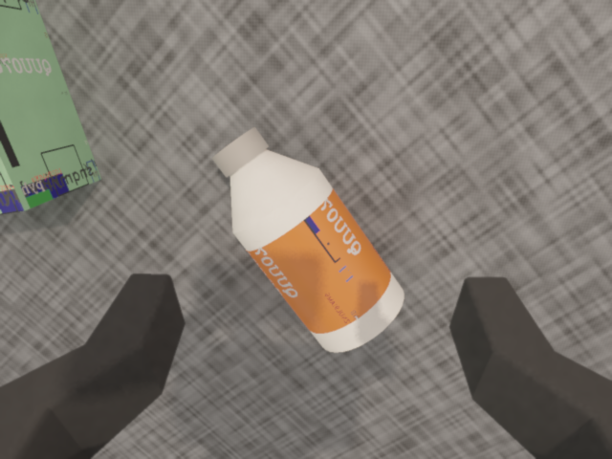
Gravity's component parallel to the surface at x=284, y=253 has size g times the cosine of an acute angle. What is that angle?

around 84 degrees

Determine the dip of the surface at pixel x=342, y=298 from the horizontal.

around 15 degrees

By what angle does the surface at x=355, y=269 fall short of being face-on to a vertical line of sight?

around 44 degrees

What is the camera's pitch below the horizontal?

around 67 degrees

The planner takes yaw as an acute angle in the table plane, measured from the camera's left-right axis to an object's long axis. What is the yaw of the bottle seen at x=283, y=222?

around 55 degrees

